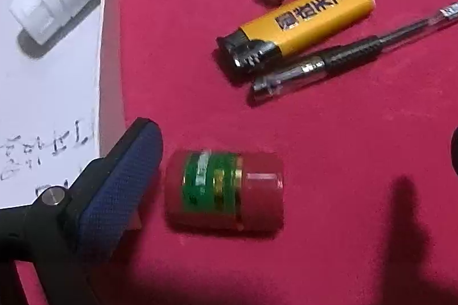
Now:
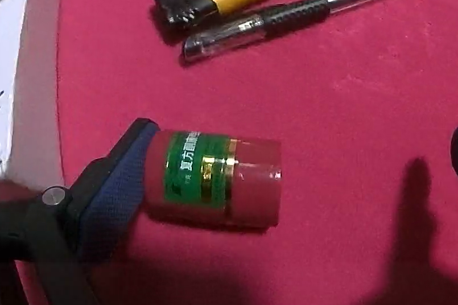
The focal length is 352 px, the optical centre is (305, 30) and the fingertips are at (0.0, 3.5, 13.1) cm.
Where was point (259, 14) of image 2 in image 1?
[319, 56]
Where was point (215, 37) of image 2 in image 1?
[281, 79]
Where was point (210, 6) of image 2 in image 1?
[273, 50]
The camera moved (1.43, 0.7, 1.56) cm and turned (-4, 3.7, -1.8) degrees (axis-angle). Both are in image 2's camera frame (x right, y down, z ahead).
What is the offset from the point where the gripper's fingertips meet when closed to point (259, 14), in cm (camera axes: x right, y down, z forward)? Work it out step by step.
Same point in image 1: (319, 56)
Lens distortion: small
With the camera's turn undone = (319, 56) rotated by (4, -3.7, 1.8) degrees = (296, 31)
Disparity in x = 296 - 259 = 37 px
Pixels from centre = 296 - 305 = -9 px
Depth = (focal length · move right - pixels from centre · move ahead) / disparity = (352 · 1.43 - (-9) · 1.56) / 37 = (503.36 - (-14.04)) / 37 = 517.4 / 37 = 14.0 cm
Right of the camera = (x - centre x) · depth / focal length = (259 - 305) · 14.0 / 352 = -1.8 cm
Down from the camera = (y - centre y) · depth / focal length = (14 - 30) · 14.0 / 352 = -0.6 cm
Offset = (right, down, depth) - fingertips = (-1.8, -0.6, 14.0) - (0.0, 3.5, 13.1) = (-1.8, -4.1, 0.9) cm
Would the fingertips close on that exact spot? no
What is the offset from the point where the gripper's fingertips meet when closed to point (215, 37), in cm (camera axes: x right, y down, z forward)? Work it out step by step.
Same point in image 1: (281, 79)
Lens distortion: small
With the camera's turn undone = (281, 79) rotated by (4, -3.7, 1.8) degrees = (257, 53)
Disparity in x = 257 - 215 = 42 px
Pixels from centre = 257 - 305 = -48 px
Depth = (focal length · move right - pixels from centre · move ahead) / disparity = (352 · 1.43 - (-48) · 1.56) / 42 = (503.36 - (-74.88)) / 42 = 578.24 / 42 = 13.8 cm
Right of the camera = (x - centre x) · depth / focal length = (215 - 305) · 13.8 / 352 = -3.5 cm
Down from the camera = (y - centre y) · depth / focal length = (37 - 30) · 13.8 / 352 = 0.3 cm
Offset = (right, down, depth) - fingertips = (-3.5, 0.3, 13.8) - (0.0, 3.5, 13.1) = (-3.5, -3.2, 0.7) cm
Would the fingertips close on that exact spot? no
